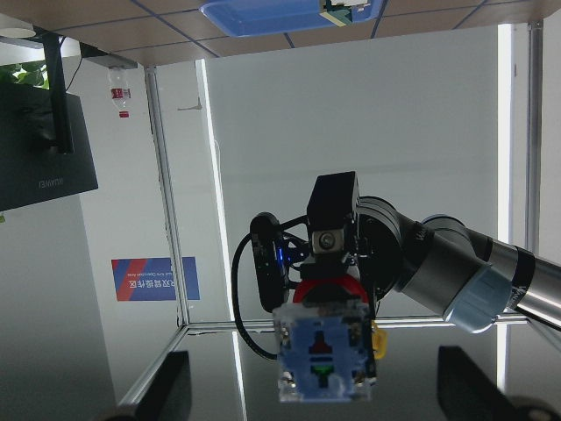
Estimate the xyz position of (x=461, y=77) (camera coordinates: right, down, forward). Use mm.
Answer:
(1000, -742, 2273)

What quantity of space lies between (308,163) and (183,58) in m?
1.341

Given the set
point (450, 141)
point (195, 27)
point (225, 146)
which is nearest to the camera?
point (195, 27)

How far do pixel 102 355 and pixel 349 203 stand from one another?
314.5cm

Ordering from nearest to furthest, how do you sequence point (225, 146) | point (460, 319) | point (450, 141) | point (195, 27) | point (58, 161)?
point (460, 319) < point (195, 27) < point (58, 161) < point (450, 141) < point (225, 146)

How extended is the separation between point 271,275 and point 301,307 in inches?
7.37

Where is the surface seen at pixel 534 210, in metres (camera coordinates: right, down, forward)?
(0.754, -0.002, 1.217)

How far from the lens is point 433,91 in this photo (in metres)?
2.311

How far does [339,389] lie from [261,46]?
47.05 inches

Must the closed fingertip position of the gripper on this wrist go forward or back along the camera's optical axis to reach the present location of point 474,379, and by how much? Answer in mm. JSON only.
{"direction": "back", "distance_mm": 40}

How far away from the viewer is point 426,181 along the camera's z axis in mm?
2422

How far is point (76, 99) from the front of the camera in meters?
1.331

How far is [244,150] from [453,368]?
247.3cm

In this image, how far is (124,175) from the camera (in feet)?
8.528

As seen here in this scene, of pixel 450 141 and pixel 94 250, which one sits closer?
pixel 450 141

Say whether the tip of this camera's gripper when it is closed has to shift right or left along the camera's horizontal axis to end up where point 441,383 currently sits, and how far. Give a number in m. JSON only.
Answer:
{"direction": "right", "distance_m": 0.044}

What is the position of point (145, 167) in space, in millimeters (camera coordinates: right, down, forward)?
(-864, -268, 2568)

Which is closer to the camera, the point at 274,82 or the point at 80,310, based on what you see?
the point at 274,82

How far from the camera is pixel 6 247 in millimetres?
2843

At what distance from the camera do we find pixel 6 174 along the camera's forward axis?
991mm

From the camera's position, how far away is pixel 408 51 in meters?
2.288

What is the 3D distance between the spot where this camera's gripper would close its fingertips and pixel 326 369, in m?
0.009

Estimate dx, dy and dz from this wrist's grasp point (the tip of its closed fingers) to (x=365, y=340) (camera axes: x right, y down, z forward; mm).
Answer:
(22, -5, 4)

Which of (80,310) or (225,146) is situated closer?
(225,146)

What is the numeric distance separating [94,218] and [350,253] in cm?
277.6

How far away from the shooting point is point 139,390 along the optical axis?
3.507ft

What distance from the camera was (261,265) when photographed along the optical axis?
360mm
